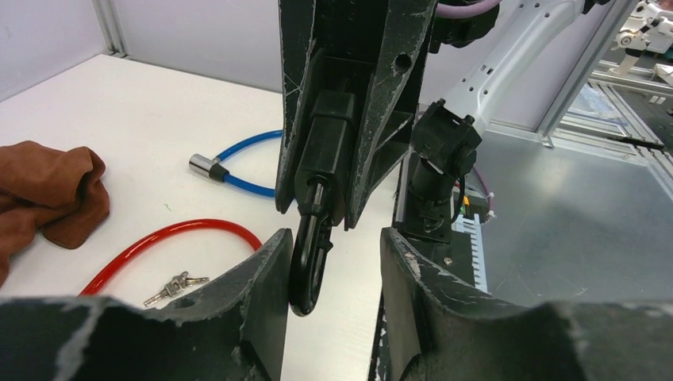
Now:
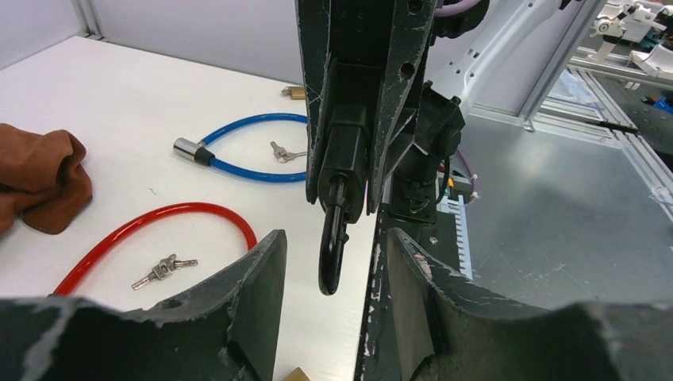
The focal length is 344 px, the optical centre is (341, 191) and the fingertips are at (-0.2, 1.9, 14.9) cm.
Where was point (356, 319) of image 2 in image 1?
[367, 342]
